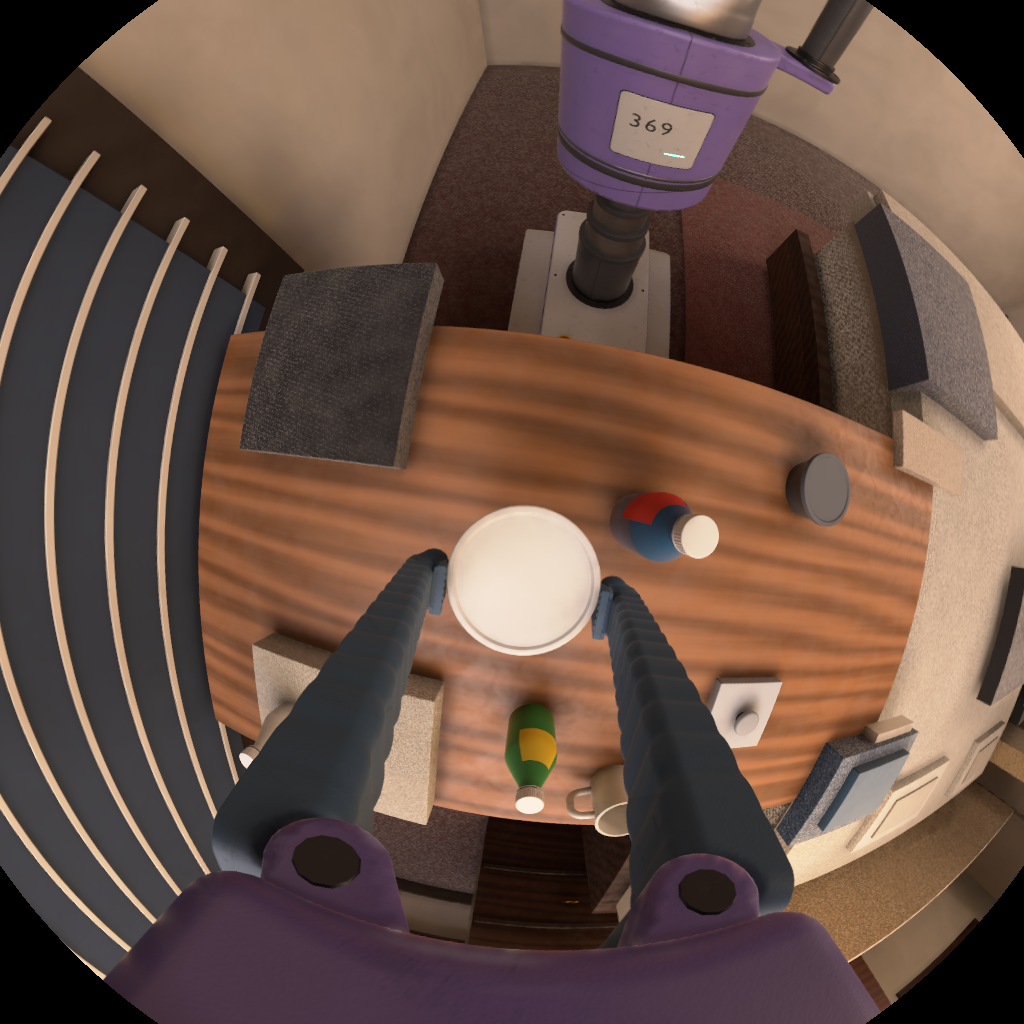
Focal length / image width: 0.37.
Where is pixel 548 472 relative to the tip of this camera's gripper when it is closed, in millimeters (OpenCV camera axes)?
(35, -111, 134)

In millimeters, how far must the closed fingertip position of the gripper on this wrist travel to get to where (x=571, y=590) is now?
46

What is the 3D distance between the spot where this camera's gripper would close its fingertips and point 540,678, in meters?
0.206

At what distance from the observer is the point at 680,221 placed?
1108 millimetres

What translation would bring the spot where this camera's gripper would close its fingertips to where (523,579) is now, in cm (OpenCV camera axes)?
(0.1, -1.6, -2.5)

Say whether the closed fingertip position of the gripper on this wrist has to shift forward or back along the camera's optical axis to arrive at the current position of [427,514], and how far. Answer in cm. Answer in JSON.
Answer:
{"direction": "forward", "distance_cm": 14.4}

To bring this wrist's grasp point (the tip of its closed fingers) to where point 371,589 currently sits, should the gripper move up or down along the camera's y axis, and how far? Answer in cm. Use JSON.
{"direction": "down", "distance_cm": 3.3}

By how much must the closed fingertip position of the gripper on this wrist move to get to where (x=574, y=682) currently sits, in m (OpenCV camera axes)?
(0.072, 0.151, 0.142)

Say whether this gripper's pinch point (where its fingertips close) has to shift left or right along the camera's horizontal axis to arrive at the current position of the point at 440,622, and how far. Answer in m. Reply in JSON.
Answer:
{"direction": "left", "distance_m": 0.095}

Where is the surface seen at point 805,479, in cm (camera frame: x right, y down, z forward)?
(35.7, -3.9, 35.7)

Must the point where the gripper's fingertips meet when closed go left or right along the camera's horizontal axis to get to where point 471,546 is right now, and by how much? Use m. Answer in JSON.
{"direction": "left", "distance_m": 0.037}

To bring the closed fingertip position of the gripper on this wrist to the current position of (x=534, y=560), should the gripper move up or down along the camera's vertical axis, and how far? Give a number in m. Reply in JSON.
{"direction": "up", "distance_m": 0.030}

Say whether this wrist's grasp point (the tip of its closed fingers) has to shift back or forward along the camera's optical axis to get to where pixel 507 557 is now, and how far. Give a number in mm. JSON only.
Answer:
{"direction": "back", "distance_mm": 25}

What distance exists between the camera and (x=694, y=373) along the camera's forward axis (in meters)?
0.415

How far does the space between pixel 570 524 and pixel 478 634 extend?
0.107 metres

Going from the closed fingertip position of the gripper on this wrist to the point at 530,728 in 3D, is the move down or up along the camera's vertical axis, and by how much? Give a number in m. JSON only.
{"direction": "down", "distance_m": 0.183}

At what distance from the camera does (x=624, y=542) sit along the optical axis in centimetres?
37.2

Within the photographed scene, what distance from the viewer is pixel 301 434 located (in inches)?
15.72

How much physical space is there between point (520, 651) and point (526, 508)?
108 mm

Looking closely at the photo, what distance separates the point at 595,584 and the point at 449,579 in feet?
0.353
